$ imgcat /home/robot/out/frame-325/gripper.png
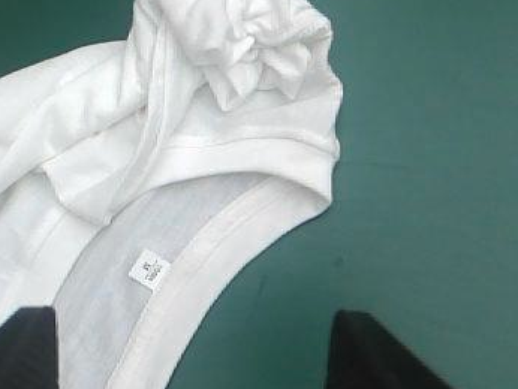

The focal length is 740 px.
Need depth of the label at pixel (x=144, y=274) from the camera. Approx. 0.350 m.
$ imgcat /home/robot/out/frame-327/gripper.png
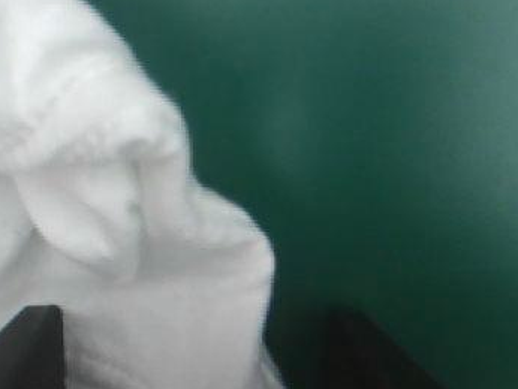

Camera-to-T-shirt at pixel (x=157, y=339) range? Approx. 0.119 m.
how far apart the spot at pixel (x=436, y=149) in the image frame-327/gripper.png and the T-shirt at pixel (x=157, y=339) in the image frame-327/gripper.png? Approx. 0.053 m.
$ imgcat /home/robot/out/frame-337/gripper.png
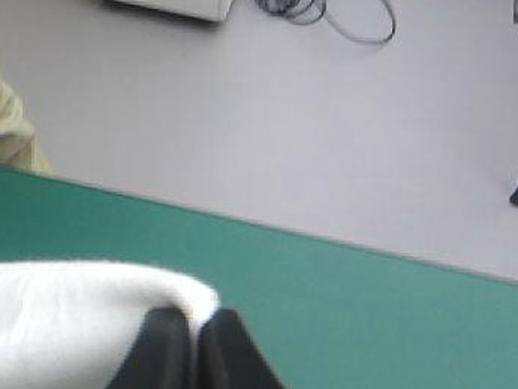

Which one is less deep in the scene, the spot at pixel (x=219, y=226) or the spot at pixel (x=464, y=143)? The spot at pixel (x=219, y=226).
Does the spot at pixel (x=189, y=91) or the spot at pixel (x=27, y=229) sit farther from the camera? The spot at pixel (x=189, y=91).
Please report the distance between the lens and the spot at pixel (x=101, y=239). Approx. 0.554 m.
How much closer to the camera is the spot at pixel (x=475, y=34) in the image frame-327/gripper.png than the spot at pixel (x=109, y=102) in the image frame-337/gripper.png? 1.723 m.
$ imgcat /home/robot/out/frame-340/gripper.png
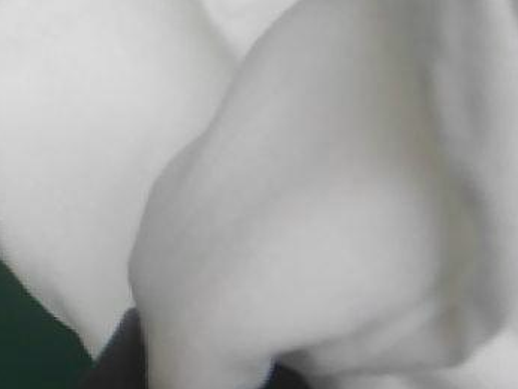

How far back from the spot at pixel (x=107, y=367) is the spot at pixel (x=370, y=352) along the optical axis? Approx. 0.033 m.
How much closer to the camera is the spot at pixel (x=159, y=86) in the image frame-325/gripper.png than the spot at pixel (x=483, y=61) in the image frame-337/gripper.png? 1.709 m.
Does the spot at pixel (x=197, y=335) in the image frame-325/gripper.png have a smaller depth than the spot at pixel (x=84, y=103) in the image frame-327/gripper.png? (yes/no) No.
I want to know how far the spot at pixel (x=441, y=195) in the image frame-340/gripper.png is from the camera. Approx. 0.129 m.
